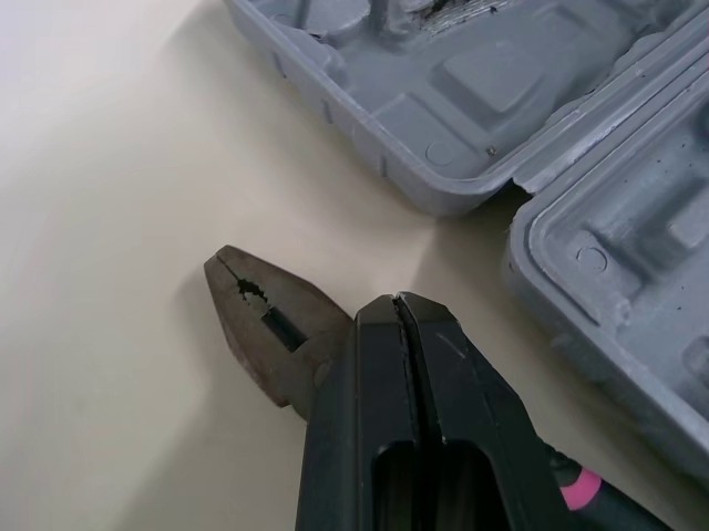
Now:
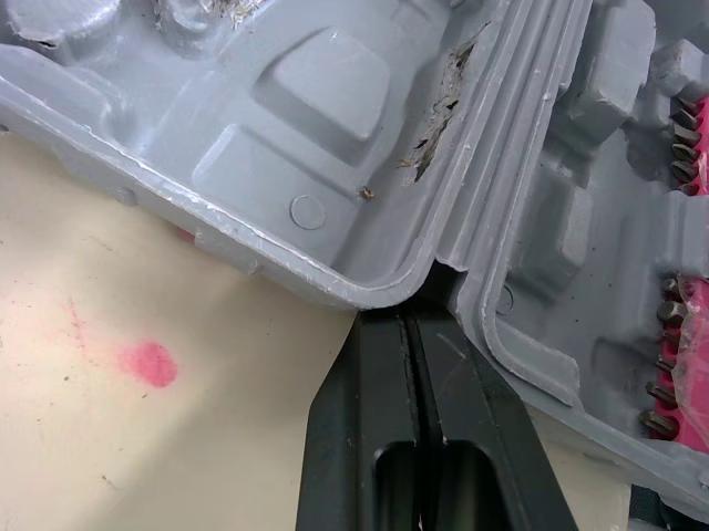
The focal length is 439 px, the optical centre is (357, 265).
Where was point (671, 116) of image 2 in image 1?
out of view
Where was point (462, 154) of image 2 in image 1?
moved
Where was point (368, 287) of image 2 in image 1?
moved
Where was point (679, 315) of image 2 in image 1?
out of view
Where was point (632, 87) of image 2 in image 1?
out of view
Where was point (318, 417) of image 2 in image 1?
on the gripper
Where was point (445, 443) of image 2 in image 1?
on the gripper
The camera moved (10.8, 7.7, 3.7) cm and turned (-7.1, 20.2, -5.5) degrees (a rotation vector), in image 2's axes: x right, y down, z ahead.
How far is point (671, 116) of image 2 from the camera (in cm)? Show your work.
Match in image 1: out of view, so can't triangulate
Depth ~ 14.9 cm
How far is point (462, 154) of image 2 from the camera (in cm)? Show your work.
Match in image 1: it moved, so can't triangulate
Depth ~ 9.4 cm
